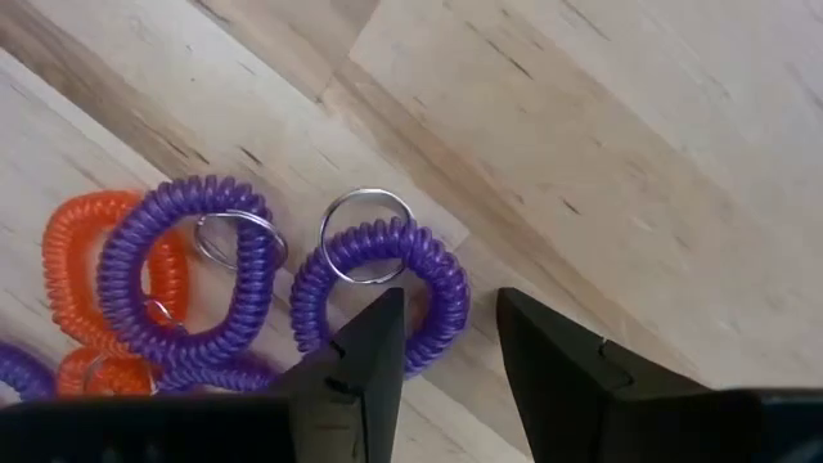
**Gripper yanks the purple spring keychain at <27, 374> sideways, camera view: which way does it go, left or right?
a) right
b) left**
a

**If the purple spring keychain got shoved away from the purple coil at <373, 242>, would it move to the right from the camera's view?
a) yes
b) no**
b

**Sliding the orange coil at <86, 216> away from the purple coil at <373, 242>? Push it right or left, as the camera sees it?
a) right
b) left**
b

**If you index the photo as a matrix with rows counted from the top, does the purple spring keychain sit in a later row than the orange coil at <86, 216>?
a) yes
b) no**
a

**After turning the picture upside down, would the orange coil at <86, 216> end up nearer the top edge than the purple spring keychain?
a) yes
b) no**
b

